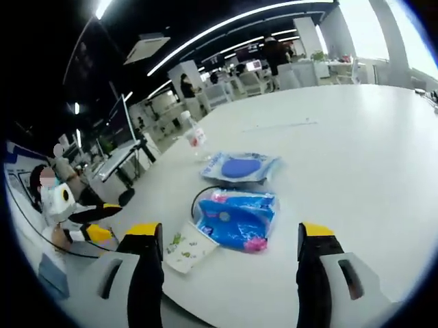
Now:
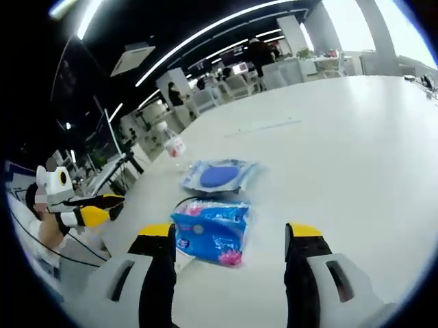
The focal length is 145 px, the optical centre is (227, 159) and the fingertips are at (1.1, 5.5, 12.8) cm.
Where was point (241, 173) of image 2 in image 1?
[264, 166]
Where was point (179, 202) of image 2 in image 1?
[201, 191]
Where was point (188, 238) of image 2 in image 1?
[212, 225]
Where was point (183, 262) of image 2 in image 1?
[208, 249]
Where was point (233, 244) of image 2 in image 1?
[258, 232]
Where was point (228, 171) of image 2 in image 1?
[250, 163]
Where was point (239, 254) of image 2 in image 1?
[264, 241]
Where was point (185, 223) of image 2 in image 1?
[212, 210]
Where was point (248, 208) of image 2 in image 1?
[273, 198]
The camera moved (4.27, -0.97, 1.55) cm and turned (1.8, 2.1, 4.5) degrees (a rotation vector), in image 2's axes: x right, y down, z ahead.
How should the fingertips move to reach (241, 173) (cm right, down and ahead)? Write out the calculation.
Same point in image 1: (264, 166)
Lens distortion: small
Corrected for the turn = (264, 166) rotated by (-1.8, -2.1, -4.5) degrees = (259, 168)
Parallax in x = 259 - 241 = 18 px
Pixels from centre = 259 - 227 = 32 px
Depth = (focal length * move right - pixels from centre * move ahead) / parallax = (145 * 4.27 - 32 * 1.55) / 18 = (619.15 - 49.6) / 18 = 569.55 / 18 = 31.6 cm
Right of the camera ≈ 3.3 cm
Down from the camera ≈ 3.1 cm
From the fingertips = (right, down, depth) - fingertips = (3.3, 3.1, 31.6) - (1.1, 5.5, 12.8) = (2.2, -2.4, 18.8) cm
Would closing now pinch that exact spot? no
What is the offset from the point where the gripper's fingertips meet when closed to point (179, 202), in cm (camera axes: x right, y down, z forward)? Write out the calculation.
Same point in image 1: (201, 191)
Lens distortion: too large to triangulate
Depth by eye ≈ 35.0 cm
Right of the camera ≈ -12.3 cm
Down from the camera ≈ 11.3 cm
From the fingertips = (right, down, depth) - fingertips = (-12.3, 11.3, 35.0) - (1.1, 5.5, 12.8) = (-13.4, 5.8, 22.2) cm
Would closing now pinch that exact spot? no
